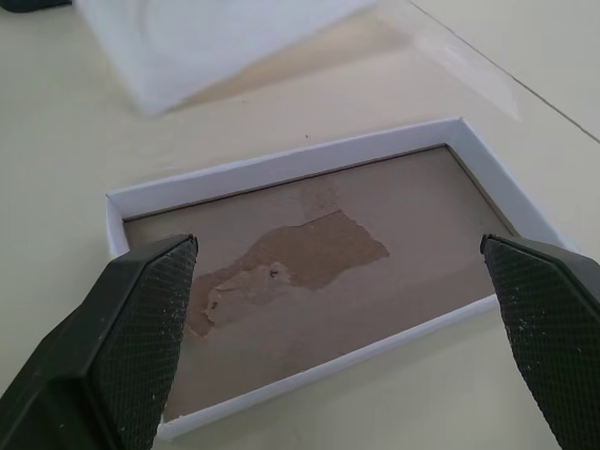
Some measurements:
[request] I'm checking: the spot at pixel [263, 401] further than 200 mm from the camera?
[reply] No.
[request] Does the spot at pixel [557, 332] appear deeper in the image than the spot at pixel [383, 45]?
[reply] No.
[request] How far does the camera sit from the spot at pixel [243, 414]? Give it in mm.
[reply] About 132 mm.
